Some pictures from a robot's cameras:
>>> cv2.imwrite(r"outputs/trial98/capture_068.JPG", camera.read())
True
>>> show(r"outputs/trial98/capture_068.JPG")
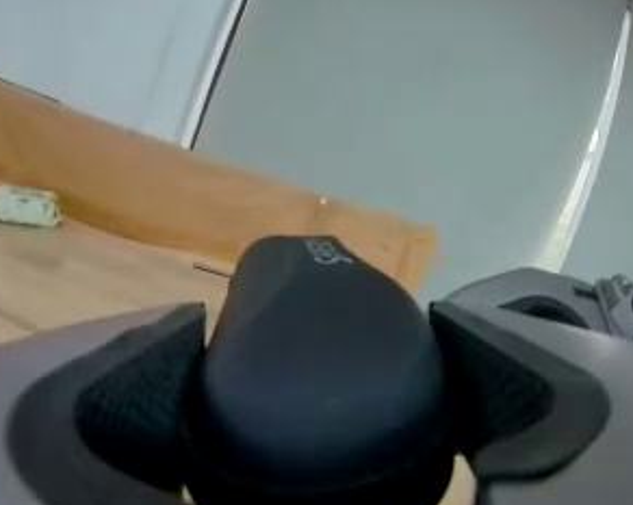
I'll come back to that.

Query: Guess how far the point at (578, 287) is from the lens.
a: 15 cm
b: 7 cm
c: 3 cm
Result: a: 15 cm
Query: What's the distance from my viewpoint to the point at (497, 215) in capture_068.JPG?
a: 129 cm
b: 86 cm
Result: a: 129 cm
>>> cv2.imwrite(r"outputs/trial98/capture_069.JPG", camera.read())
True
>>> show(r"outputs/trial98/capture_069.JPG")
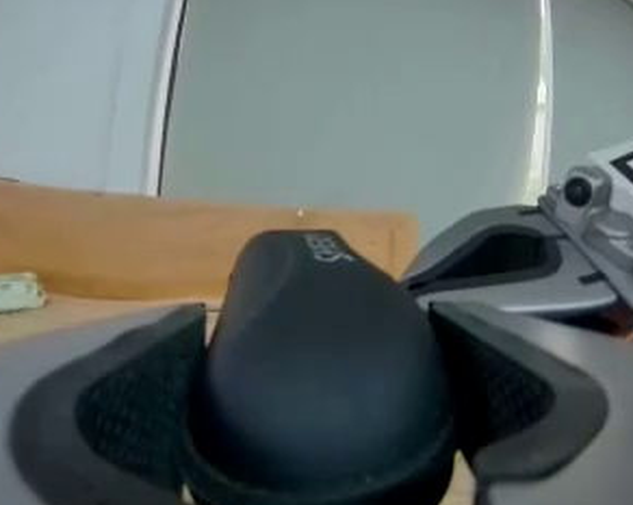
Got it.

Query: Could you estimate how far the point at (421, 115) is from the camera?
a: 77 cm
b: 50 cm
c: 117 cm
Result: c: 117 cm
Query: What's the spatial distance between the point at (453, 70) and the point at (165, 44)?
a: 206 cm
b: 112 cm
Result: b: 112 cm
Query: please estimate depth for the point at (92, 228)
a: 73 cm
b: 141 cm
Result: a: 73 cm
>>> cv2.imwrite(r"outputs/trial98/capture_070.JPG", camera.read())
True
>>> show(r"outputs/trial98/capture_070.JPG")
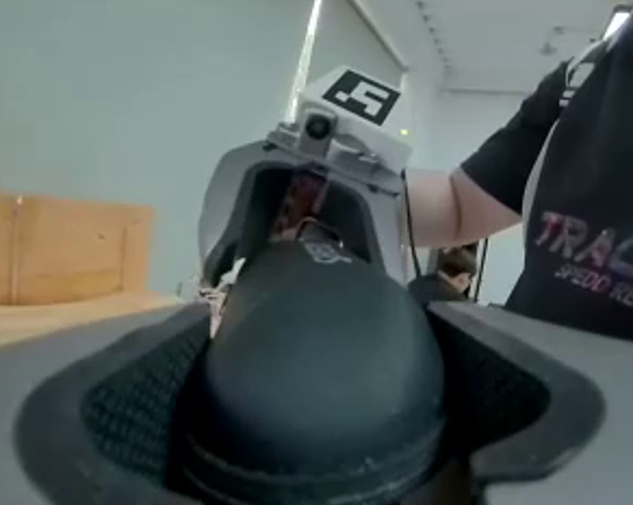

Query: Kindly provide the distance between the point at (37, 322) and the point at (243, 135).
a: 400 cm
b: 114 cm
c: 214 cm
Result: b: 114 cm
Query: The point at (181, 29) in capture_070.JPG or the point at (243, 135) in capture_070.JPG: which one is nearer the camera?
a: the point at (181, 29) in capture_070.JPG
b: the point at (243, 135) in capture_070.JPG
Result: a: the point at (181, 29) in capture_070.JPG
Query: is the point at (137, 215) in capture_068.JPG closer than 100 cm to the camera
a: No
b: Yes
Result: b: Yes
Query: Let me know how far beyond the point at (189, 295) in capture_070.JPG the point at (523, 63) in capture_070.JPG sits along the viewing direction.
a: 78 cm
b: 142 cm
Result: b: 142 cm
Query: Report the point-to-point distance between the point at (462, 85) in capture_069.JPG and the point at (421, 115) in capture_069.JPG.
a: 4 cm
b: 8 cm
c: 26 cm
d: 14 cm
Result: c: 26 cm
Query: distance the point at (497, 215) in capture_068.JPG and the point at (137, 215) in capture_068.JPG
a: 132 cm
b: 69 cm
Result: a: 132 cm
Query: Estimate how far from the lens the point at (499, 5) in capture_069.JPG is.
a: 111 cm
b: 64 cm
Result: a: 111 cm
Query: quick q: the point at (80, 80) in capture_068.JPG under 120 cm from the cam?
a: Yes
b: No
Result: a: Yes
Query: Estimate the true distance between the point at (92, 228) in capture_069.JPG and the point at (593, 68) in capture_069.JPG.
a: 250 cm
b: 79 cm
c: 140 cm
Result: a: 250 cm
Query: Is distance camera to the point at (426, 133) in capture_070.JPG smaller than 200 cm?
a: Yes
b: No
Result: b: No
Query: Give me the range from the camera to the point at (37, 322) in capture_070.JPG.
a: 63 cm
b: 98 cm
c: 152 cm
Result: a: 63 cm
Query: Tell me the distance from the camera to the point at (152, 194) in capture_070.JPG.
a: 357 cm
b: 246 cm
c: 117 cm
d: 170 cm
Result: c: 117 cm
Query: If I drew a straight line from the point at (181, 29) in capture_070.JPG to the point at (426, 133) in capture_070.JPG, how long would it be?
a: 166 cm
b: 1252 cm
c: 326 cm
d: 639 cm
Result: c: 326 cm
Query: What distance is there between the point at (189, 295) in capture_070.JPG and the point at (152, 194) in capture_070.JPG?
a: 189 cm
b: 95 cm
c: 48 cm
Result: c: 48 cm
